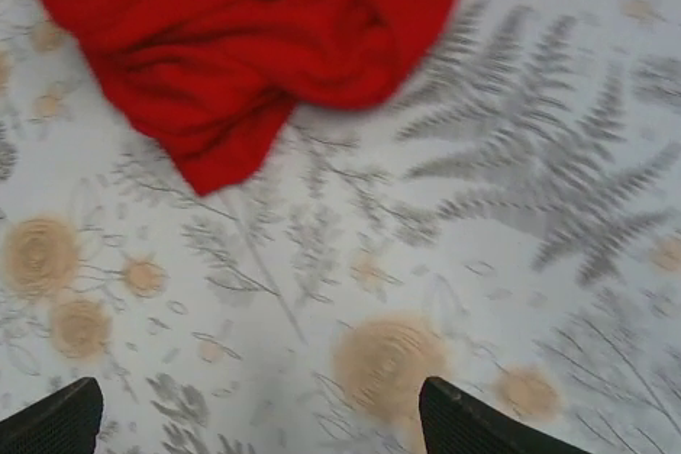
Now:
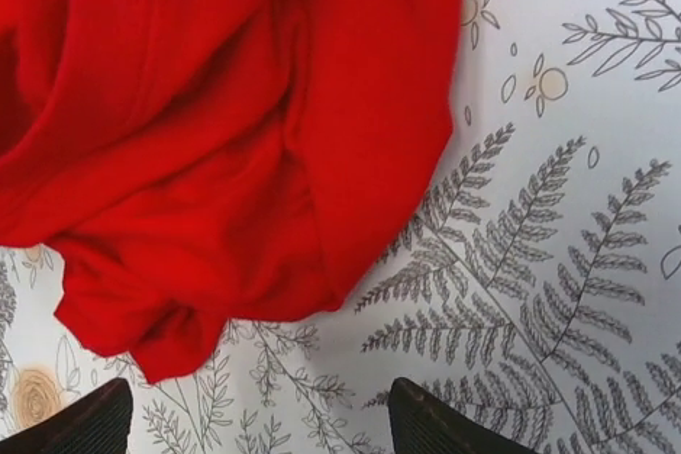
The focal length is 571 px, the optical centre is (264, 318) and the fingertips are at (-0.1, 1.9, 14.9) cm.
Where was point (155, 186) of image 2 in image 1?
out of view
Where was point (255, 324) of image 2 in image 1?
[306, 133]
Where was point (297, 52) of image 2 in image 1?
out of view
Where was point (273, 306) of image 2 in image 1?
[348, 91]
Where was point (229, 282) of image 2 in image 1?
[330, 63]
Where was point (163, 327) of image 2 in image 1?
[229, 133]
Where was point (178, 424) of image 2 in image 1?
[225, 231]
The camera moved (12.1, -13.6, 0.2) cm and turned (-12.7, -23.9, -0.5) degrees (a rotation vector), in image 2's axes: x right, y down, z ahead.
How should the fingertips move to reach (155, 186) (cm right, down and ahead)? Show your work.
Match in image 1: out of view, so can't triangulate
Estimated depth ≈ 17.5 cm
Right of the camera = (x - centre x) * depth / focal length = (155 - 264) * 17.5 / 571 = -3.3 cm
Down from the camera = (y - centre y) * depth / focal length = (186 - 318) * 17.5 / 571 = -4.0 cm
From the fingertips = (right, down, depth) - fingertips = (-3.3, -4.0, 17.5) - (-0.1, 1.9, 14.9) = (-3.2, -5.9, 2.6) cm
Between the fingers? no
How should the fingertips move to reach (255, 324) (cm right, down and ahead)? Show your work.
Match in image 1: (306, 133)
Lens distortion: small
With the camera's turn undone = (306, 133) rotated by (12.7, 23.9, 0.5) degrees = (595, -60)
Parallax in y = -60 - 324 = -384 px
Pixels from centre = -60 - 318 = -378 px
Depth = (focal length * move down - pixels from centre * move ahead) / parallax = (571 * (-13.6) - (-378) * 0.2) / (-384) = (-7765.6 - (-75.6)) / (-384) = -7690 / (-384) = 20.0 cm
Right of the camera = (x - centre x) * depth / focal length = (255 - 264) * 20.0 / 571 = -0.3 cm
Down from the camera = (y - centre y) * depth / focal length = (324 - 318) * 20.0 / 571 = 0.2 cm
From the fingertips = (right, down, depth) - fingertips = (-0.3, 0.2, 20.0) - (-0.1, 1.9, 14.9) = (-0.2, -1.7, 5.1) cm
Between the fingers? no
